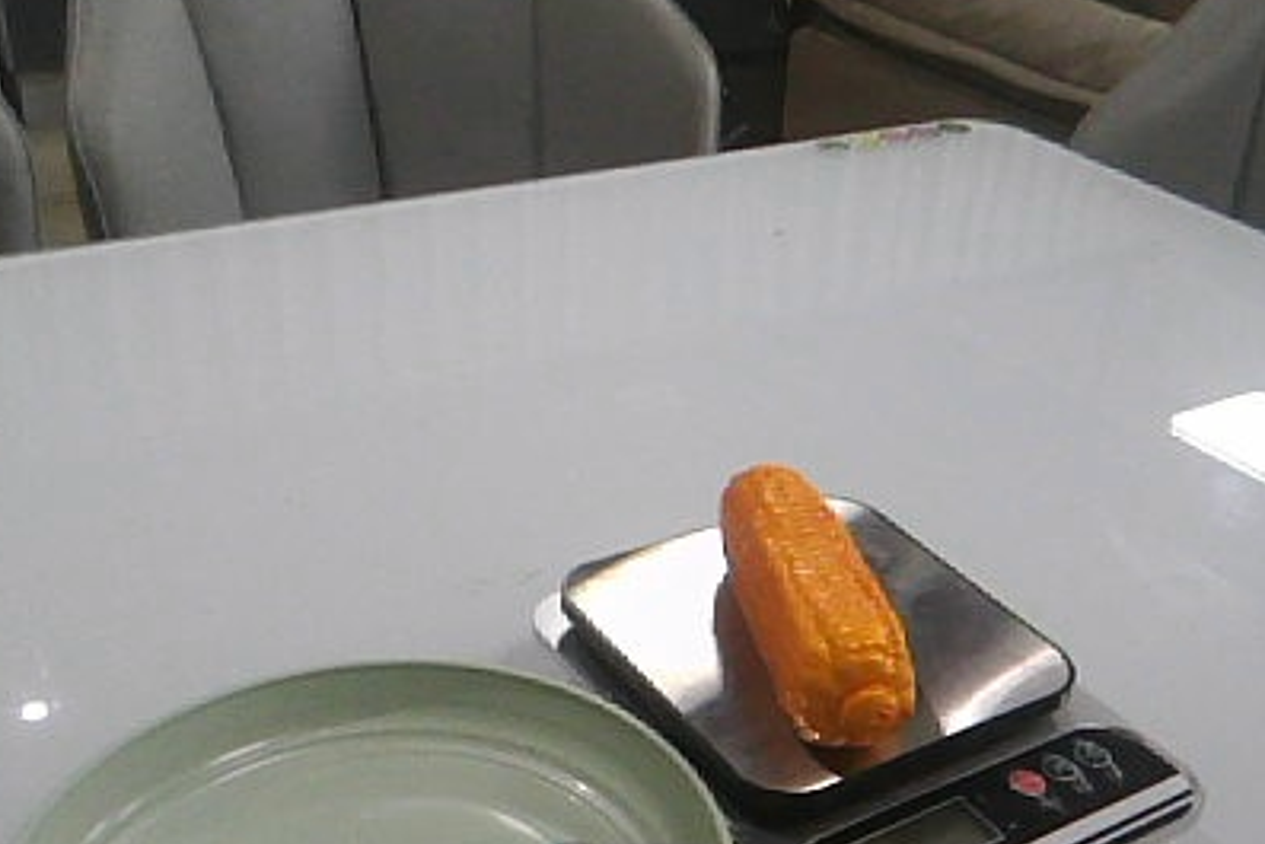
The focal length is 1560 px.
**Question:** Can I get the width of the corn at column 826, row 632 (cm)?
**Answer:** About 4.4 cm across.

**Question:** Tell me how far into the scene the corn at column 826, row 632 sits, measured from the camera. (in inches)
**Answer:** It's 18.4 in away.

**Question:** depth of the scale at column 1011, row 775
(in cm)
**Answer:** The scale at column 1011, row 775 sits about 49.9 cm away.

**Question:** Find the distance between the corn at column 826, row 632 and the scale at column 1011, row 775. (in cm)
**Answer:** Somewhere around 8.2 cm.

